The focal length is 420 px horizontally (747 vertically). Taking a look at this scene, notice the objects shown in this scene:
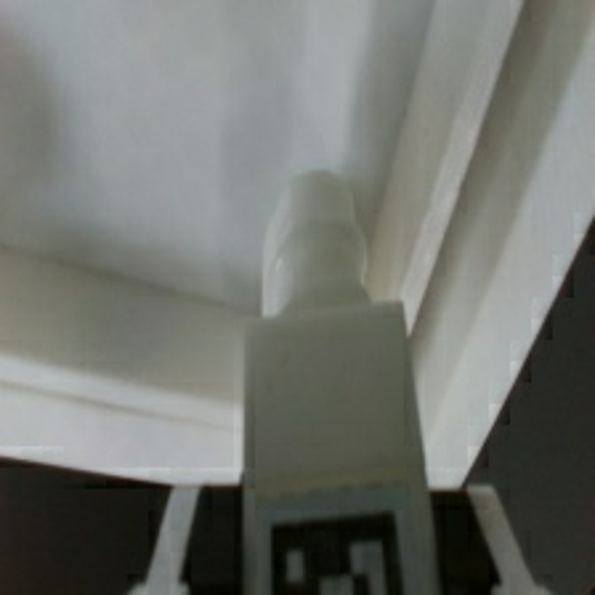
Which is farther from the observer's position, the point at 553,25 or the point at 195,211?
the point at 195,211

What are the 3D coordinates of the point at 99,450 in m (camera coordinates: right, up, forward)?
(-0.066, -0.029, 0.138)

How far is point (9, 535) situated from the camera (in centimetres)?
20.4

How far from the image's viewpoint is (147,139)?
122mm

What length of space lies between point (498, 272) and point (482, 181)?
0.015 metres

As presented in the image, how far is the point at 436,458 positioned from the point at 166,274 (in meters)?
0.100

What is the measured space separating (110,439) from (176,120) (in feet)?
0.204

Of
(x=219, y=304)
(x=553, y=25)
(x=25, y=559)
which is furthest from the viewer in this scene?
(x=25, y=559)

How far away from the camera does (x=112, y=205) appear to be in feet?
0.427

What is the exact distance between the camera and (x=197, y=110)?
120mm

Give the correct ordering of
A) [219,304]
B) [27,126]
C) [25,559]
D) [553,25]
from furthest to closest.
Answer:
[25,559]
[219,304]
[27,126]
[553,25]

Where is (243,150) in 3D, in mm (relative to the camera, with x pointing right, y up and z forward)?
(-17, 24, 125)

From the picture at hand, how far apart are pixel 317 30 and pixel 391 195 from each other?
3.6 cm

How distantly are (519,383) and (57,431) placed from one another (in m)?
0.174

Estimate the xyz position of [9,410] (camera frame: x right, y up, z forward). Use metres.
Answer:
(-0.090, -0.020, 0.129)

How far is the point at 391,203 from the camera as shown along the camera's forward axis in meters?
0.128

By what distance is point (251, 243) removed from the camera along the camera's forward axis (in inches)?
5.41

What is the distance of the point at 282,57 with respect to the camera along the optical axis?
115 mm

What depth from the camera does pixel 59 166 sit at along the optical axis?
124 millimetres

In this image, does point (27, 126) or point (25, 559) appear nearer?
point (27, 126)

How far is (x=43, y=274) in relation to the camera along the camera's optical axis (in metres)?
0.133

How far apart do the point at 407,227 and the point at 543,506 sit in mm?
151

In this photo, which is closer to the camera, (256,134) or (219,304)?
(256,134)
